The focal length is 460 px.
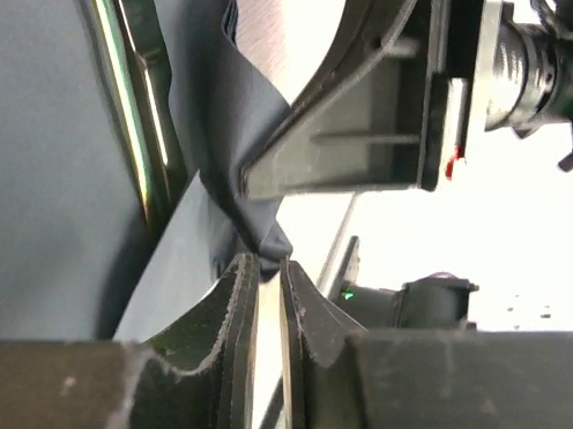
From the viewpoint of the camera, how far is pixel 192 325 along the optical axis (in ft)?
0.29

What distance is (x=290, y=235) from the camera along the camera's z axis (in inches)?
13.84

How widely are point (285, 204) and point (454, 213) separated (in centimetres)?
51.5

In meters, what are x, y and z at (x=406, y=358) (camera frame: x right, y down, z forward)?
(0.009, 0.011, 0.033)

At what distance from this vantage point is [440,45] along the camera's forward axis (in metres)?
0.19

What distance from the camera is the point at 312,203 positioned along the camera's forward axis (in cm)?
40.1

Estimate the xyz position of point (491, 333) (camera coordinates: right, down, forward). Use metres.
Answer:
(0.016, 0.009, 0.035)

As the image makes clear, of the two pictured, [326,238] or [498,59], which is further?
[326,238]

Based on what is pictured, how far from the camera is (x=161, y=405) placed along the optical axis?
0.145 ft

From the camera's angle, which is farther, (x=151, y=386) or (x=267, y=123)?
(x=267, y=123)

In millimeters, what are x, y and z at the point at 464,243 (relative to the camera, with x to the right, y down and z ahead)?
(306, 50, 784)

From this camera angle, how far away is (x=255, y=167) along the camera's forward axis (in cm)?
18.6

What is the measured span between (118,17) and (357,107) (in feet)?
0.33

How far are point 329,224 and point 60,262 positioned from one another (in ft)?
1.14

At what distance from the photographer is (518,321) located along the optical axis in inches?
16.87

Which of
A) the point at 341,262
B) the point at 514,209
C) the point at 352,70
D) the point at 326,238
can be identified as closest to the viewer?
the point at 352,70

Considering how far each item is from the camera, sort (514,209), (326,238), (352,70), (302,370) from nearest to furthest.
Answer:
1. (302,370)
2. (352,70)
3. (326,238)
4. (514,209)

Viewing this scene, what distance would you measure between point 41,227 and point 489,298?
427 millimetres

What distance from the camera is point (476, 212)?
75.0 centimetres

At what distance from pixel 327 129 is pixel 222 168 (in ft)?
0.16

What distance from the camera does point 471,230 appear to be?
76.7cm

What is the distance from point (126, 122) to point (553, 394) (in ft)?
0.52

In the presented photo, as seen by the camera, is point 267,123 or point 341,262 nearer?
point 267,123
